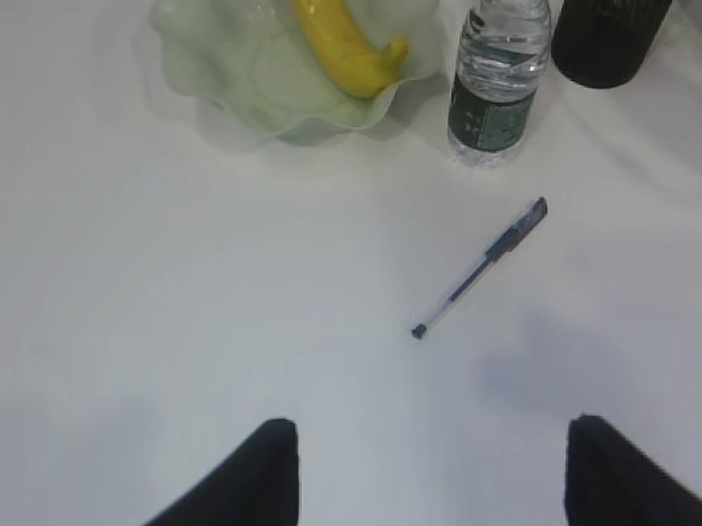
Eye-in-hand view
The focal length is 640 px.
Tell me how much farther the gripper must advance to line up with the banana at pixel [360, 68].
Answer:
0.41 m
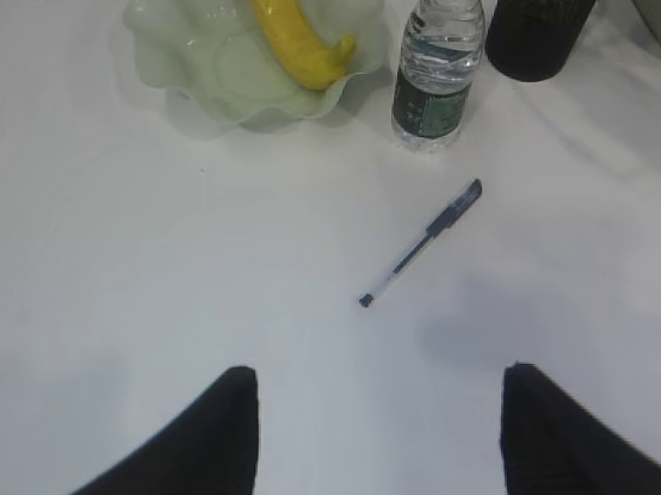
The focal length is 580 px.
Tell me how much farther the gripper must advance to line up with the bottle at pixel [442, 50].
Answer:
0.34 m
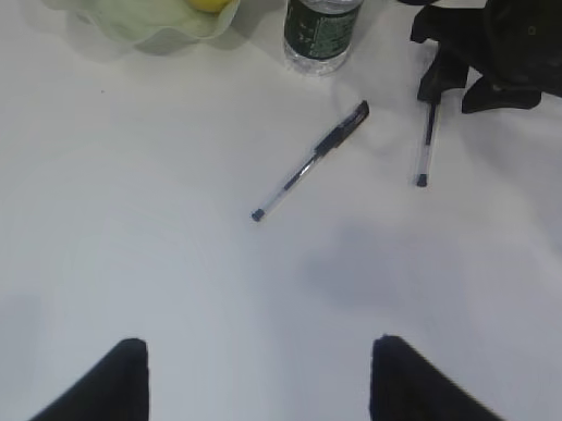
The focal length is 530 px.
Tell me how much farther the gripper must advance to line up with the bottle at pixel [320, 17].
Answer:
0.35 m
